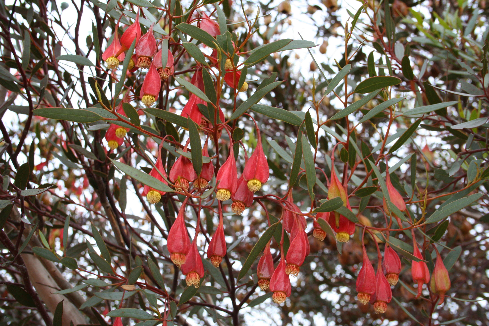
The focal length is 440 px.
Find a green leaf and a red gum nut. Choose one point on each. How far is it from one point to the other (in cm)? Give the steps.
Green leaf: at (67, 114), depth ≈ 39.8 cm
Red gum nut: at (178, 239), depth ≈ 40.8 cm
Offset in the image plane ≈ 15.1 cm
Depth offset = 40.8 - 39.8 = 1.0 cm
Distance = √(offset in the image plane² + depth offset²) = √(15.1² + 1.0²) = 15.1 cm
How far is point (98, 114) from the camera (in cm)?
39.9
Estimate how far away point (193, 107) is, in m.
0.438
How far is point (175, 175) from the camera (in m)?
0.411
